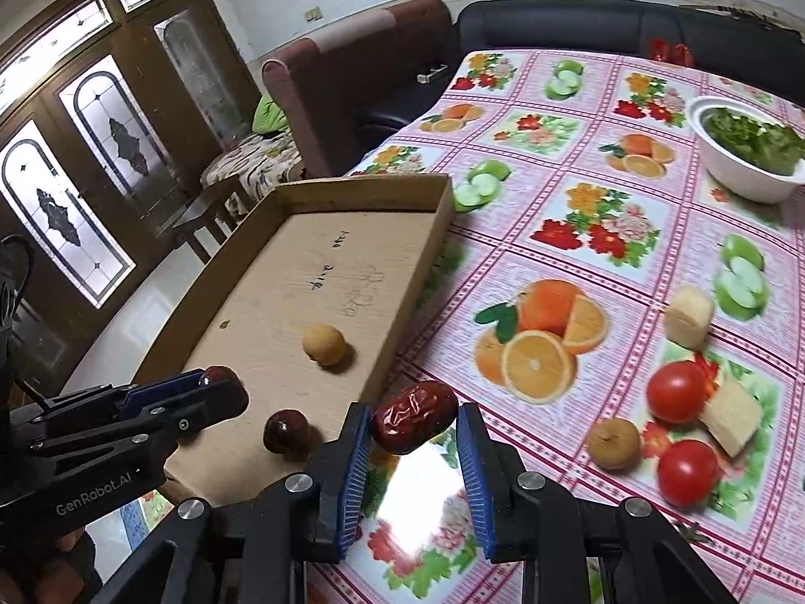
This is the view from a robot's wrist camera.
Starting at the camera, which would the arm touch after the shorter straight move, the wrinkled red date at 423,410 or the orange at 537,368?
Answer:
the wrinkled red date
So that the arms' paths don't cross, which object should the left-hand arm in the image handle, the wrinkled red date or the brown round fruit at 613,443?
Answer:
the wrinkled red date
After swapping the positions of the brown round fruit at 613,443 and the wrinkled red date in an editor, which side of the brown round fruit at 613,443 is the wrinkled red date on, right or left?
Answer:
right
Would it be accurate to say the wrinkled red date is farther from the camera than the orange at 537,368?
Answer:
no
